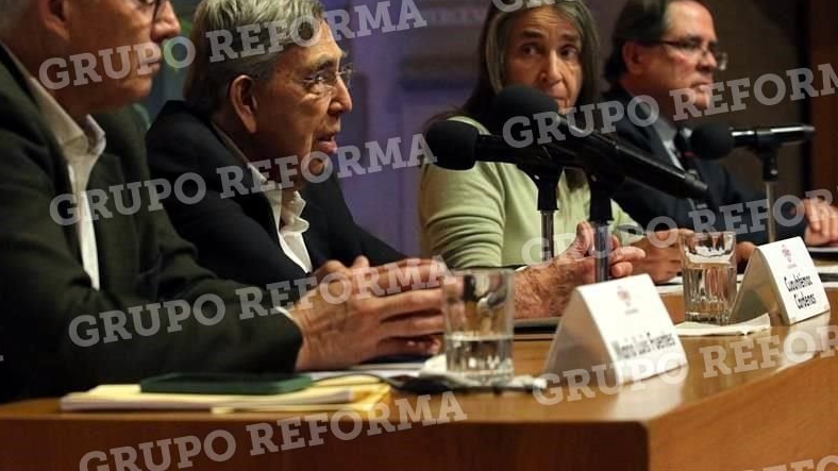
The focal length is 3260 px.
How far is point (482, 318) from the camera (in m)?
3.256
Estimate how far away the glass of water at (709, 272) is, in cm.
480.1
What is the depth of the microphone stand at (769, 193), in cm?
646.7
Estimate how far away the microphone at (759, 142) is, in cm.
655.1
